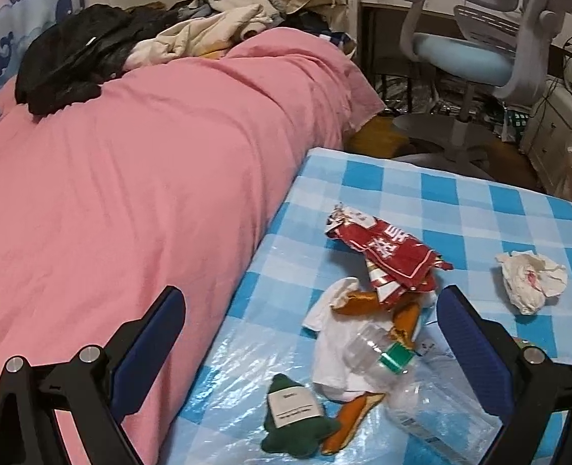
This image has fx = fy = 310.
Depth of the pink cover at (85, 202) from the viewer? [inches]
roughly 14.4 in
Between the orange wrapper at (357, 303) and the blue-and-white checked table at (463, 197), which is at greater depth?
the blue-and-white checked table
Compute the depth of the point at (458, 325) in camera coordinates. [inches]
roughly 3.6 in
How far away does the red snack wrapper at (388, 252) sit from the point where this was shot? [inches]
roughly 11.5 in
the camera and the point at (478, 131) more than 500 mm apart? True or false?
true
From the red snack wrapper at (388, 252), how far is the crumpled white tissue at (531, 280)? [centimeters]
roughly 17.8 cm
